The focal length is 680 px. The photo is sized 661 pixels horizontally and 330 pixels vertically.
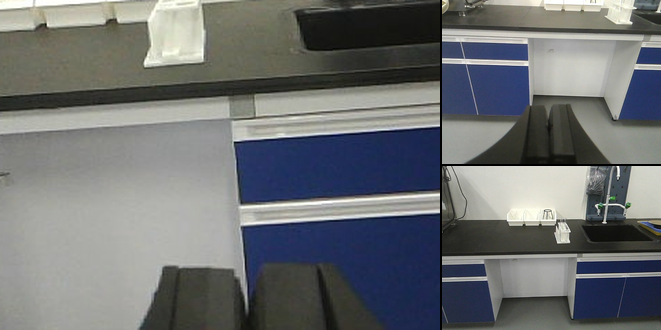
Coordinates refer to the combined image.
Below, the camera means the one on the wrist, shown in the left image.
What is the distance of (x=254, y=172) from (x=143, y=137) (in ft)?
1.33

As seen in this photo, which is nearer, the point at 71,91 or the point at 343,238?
the point at 71,91

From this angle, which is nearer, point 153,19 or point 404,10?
point 153,19

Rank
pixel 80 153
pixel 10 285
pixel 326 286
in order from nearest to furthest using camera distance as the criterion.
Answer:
pixel 326 286 → pixel 80 153 → pixel 10 285

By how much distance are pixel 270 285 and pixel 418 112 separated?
95.9 centimetres

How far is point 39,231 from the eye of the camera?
1.50 meters

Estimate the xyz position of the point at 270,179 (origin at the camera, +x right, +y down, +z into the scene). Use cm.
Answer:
(7.9, 2.3, 106.7)

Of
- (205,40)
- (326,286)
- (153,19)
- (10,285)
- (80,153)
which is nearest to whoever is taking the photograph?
(326,286)

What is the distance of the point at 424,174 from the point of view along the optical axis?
1050 mm

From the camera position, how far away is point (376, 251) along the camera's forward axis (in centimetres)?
109.6

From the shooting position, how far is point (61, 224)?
1.49 metres

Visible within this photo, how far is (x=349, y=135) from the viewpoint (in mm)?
1033

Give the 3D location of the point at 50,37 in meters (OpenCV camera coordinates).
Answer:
(-0.352, -0.265, 1.422)

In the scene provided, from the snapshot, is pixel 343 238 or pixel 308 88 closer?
pixel 308 88

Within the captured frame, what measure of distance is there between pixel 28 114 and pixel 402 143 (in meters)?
0.57

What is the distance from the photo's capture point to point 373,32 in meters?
1.47

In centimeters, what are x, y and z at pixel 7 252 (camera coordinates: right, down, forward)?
(-46.3, 19.0, 152.6)

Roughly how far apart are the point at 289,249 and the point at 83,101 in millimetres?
400

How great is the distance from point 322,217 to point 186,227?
0.46 metres

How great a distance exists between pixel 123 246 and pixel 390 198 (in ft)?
2.17

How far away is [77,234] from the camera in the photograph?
1.50 meters

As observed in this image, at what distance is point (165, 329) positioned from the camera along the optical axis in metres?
0.10

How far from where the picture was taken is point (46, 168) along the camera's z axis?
1444 millimetres
